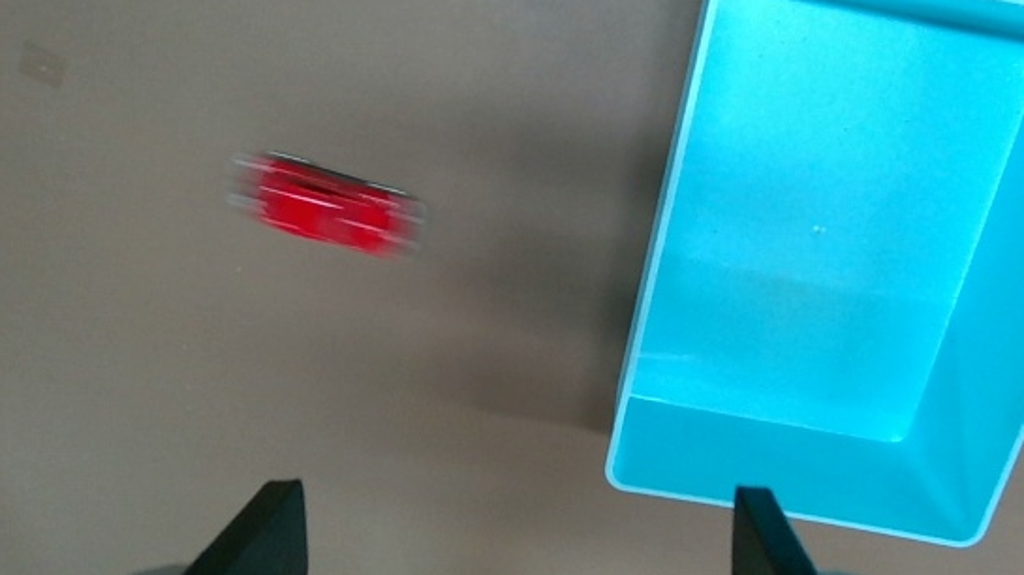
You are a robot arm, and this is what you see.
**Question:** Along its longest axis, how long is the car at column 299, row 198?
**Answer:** I'd put the car at column 299, row 198 at 0.134m.

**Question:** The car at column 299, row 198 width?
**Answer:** Maybe 0.051m.

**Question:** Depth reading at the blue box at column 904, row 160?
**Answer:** It's roughly 0.484m from the lens.

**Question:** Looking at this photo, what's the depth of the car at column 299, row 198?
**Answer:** Approximately 0.502m.

